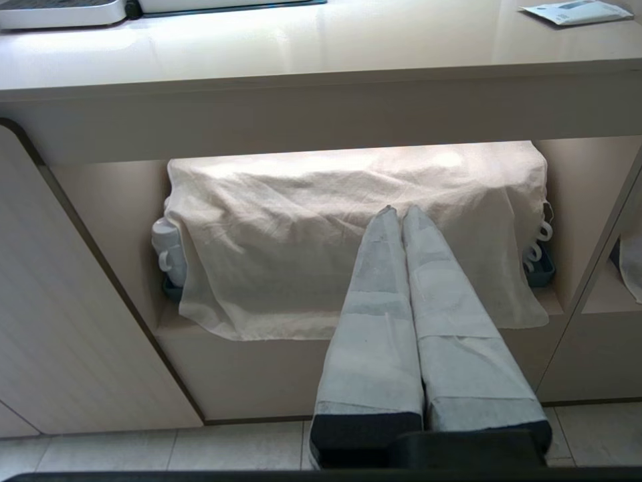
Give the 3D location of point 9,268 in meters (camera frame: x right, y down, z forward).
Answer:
(-0.489, 0.043, 0.730)

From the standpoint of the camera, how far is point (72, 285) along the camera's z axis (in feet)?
2.462

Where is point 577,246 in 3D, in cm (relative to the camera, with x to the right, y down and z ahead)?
(46.4, 1.0, 74.2)

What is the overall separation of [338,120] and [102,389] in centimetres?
81.6

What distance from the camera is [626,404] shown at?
1037mm

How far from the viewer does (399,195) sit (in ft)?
2.688

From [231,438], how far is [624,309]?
0.949 m

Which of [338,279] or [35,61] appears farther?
[338,279]

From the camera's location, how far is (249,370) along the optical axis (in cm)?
94.4

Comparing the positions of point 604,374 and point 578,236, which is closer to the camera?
point 578,236

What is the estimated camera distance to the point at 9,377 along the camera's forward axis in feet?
3.168

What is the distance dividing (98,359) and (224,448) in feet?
1.295

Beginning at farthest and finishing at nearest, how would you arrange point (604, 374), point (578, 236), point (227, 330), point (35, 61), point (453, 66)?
point (604, 374) > point (227, 330) > point (578, 236) > point (35, 61) > point (453, 66)

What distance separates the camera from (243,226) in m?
0.834

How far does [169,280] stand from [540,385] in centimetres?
87.0

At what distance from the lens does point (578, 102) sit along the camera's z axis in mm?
509

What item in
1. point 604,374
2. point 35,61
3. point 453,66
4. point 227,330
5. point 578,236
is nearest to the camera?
point 453,66

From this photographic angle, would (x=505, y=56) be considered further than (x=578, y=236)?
No

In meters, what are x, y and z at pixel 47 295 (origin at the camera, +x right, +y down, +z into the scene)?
(-0.457, 0.092, 0.773)

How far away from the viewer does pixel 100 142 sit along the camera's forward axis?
0.581 meters

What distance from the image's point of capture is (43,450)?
45.24 inches

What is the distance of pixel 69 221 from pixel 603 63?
2.395ft

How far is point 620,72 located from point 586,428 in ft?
2.979
